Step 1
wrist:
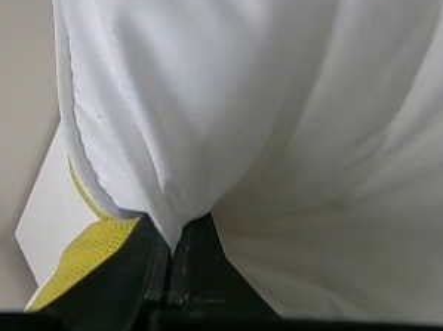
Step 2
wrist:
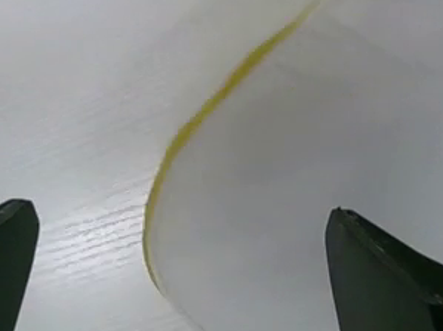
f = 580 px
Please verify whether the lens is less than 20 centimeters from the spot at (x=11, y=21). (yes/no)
No.

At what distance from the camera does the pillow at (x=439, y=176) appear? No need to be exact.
34 centimeters.

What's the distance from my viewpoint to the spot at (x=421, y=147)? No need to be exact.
34 centimeters.

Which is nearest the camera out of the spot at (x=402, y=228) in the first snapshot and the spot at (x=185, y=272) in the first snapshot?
The spot at (x=185, y=272) in the first snapshot.

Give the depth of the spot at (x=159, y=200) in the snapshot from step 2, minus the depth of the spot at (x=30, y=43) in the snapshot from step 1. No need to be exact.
-21 centimeters.

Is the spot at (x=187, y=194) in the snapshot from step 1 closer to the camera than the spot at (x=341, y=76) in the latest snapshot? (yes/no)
Yes.

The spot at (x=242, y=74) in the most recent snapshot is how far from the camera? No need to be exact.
35 centimeters.

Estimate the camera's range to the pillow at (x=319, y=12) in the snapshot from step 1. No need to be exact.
21 centimeters.

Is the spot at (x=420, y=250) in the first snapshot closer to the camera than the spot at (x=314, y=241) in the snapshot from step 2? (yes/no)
Yes.

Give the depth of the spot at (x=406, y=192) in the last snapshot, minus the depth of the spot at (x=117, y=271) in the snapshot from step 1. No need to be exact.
25 centimeters.

